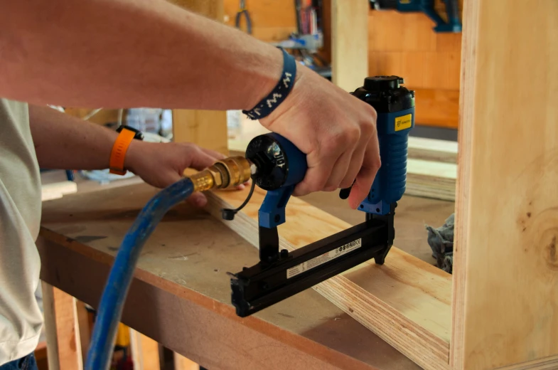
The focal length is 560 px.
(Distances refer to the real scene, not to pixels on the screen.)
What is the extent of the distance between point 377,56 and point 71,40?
91.7 inches

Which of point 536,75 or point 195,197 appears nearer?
point 536,75

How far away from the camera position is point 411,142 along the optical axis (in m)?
1.79

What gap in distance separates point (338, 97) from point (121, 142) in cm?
75

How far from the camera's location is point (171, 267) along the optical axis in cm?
103

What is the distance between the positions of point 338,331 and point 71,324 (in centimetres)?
86

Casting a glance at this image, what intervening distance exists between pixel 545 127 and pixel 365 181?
9.8 inches

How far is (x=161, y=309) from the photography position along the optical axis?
3.31 feet

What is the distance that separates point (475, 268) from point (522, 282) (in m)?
0.09

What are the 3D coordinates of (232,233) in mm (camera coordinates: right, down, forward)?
(-99, 104, 1204)

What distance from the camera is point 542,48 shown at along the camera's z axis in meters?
0.64

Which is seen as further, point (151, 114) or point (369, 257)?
point (151, 114)

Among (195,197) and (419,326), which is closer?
(419,326)

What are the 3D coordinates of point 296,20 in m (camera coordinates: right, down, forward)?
(0.10, -0.94, 3.21)

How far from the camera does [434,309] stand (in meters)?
0.80

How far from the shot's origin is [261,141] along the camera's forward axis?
0.72m

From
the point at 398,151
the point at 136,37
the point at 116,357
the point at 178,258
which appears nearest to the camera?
the point at 136,37

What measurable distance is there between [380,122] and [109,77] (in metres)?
0.46

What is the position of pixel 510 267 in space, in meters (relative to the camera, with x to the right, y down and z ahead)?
(0.29, 0.10, 0.70)

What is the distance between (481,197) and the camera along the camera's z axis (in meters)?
0.65

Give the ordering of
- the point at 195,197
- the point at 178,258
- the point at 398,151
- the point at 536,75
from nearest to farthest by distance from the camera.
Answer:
the point at 536,75 → the point at 398,151 → the point at 178,258 → the point at 195,197

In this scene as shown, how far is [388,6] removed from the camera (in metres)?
2.44

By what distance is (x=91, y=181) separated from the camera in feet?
7.17
